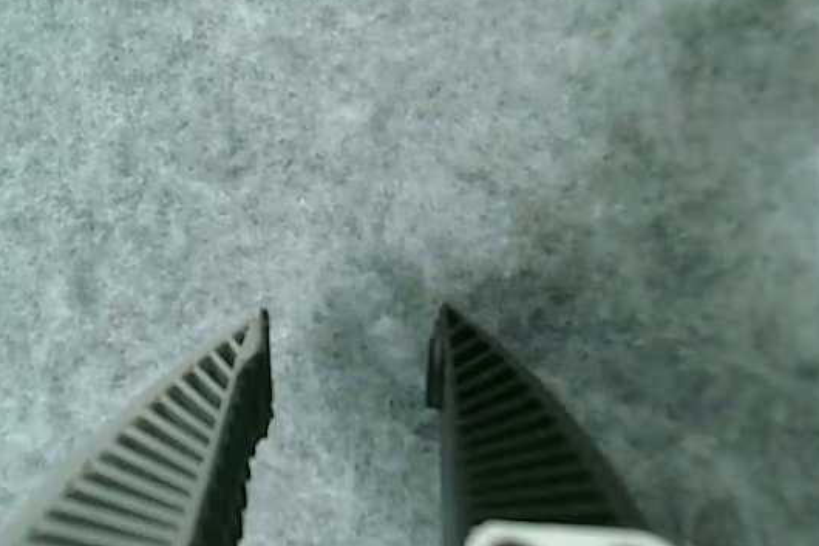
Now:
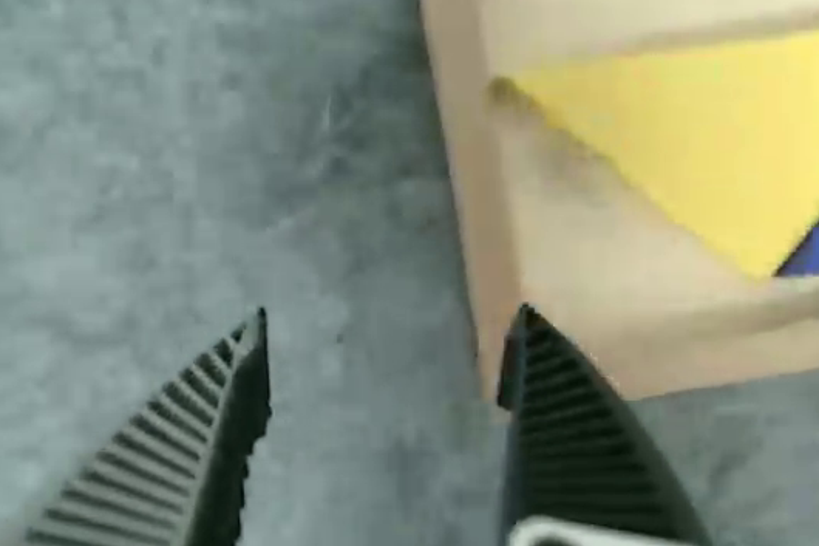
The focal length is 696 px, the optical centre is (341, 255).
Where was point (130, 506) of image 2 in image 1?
on the gripper
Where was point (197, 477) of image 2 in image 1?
on the gripper
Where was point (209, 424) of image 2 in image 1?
on the gripper
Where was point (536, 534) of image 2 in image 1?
on the gripper
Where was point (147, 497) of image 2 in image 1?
on the gripper
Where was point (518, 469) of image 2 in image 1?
on the gripper
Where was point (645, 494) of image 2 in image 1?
on the gripper
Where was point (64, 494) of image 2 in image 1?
on the gripper
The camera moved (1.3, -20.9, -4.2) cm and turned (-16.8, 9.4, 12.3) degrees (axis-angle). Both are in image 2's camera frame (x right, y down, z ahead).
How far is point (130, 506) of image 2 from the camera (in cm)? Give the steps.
In image 1: it moves with the camera, so can't triangulate
Estimated depth ≈ 8.5 cm
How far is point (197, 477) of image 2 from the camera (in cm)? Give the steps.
In image 1: it moves with the camera, so can't triangulate
Estimated depth ≈ 8.9 cm
